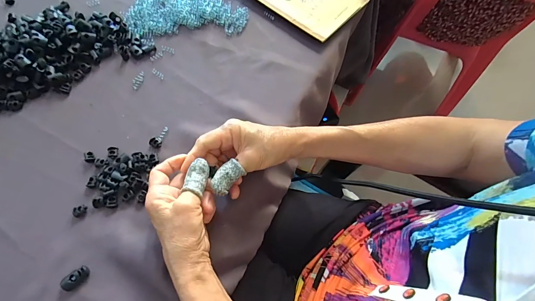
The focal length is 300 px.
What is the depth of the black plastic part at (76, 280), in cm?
32.1
